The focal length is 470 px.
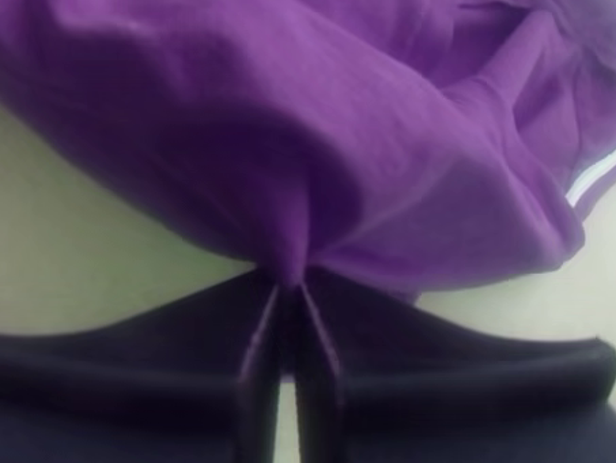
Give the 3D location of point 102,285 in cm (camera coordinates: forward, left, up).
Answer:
(12.4, 5.8, -1.7)

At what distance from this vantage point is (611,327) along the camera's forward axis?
203mm

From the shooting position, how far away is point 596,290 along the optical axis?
201 millimetres

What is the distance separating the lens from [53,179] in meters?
0.121

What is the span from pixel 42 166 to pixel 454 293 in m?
0.146

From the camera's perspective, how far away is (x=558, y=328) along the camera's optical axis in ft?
0.610

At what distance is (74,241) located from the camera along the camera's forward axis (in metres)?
0.122

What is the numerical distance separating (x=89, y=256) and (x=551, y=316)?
18.3cm

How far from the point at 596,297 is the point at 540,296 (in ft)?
0.149

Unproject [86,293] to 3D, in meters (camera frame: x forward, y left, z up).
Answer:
(0.122, 0.062, -0.019)

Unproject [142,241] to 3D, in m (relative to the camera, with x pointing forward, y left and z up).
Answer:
(0.130, 0.048, -0.004)

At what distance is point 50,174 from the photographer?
0.121 m

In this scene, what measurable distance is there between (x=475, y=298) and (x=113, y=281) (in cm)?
12.7

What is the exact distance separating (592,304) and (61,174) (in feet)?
0.755

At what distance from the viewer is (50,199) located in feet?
0.396

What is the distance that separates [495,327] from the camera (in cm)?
17.3

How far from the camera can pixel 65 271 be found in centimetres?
12.0
